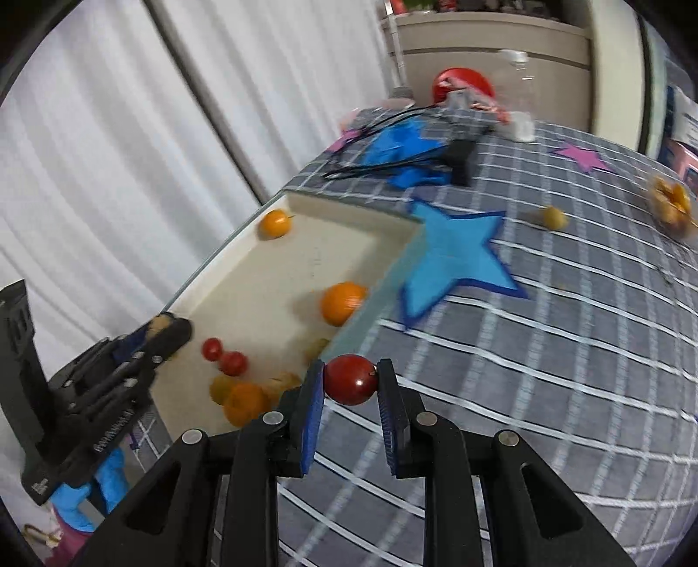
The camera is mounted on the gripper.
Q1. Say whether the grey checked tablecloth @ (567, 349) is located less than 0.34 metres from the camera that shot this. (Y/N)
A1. Y

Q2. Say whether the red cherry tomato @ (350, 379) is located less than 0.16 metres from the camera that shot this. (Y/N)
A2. Y

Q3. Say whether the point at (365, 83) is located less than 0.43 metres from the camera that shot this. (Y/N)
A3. N

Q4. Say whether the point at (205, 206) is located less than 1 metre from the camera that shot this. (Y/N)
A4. Y

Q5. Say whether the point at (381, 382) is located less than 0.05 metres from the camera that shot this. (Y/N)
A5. N

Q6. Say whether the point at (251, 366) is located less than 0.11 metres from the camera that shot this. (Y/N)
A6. N

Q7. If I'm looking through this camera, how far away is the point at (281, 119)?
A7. 0.668 metres.

